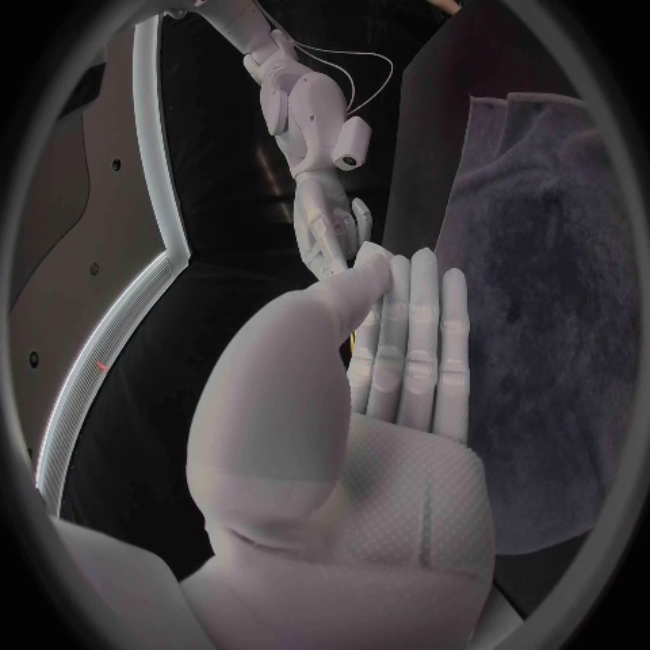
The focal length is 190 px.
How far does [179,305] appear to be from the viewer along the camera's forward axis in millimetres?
1107

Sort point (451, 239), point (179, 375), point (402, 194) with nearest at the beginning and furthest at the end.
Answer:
1. point (451, 239)
2. point (402, 194)
3. point (179, 375)

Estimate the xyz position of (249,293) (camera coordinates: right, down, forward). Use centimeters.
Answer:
(-52.6, -17.9, 117.3)

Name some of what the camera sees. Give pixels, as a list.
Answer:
- mat (540, 259)

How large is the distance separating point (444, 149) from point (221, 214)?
4.740ft

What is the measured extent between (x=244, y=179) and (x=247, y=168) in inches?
2.59

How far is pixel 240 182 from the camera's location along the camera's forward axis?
1009 mm

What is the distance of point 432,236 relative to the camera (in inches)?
10.67

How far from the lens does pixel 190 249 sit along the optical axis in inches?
52.64

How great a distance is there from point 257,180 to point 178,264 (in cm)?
94.4

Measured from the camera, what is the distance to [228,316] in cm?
107.2

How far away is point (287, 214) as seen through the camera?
3.666 feet

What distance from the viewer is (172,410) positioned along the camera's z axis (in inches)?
29.04

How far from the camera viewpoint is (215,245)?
1.319m

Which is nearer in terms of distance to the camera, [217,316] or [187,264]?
[217,316]

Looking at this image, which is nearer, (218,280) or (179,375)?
(179,375)

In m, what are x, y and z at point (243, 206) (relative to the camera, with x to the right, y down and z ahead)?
(-0.593, -0.672, 1.109)

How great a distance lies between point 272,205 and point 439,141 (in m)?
1.105
